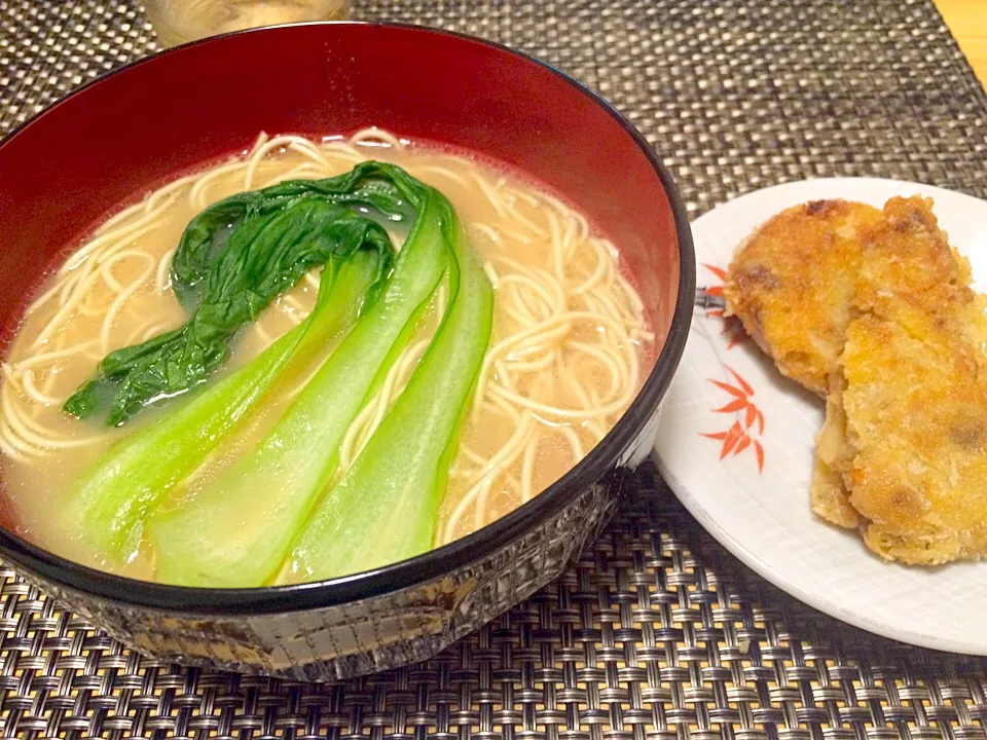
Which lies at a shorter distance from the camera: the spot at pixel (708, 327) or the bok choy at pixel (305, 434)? the bok choy at pixel (305, 434)
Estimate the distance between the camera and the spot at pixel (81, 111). roughly 0.322 m
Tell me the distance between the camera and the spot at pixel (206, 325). roughly 0.308 m
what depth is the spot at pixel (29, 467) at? roughly 0.289 m
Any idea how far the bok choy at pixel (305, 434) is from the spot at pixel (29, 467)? roughly 0.070 m
